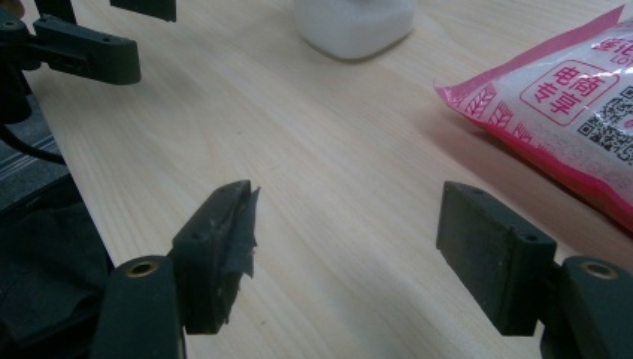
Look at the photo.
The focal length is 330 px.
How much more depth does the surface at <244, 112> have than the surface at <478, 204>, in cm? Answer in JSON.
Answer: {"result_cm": 12.8}
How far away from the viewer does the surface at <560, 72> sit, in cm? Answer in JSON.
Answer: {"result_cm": 13.5}
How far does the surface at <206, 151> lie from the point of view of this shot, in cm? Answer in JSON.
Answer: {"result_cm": 18.9}
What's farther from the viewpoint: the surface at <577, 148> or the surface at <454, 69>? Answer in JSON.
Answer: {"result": "surface at <454, 69>"}
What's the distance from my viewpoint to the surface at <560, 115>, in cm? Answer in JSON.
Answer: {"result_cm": 13.0}
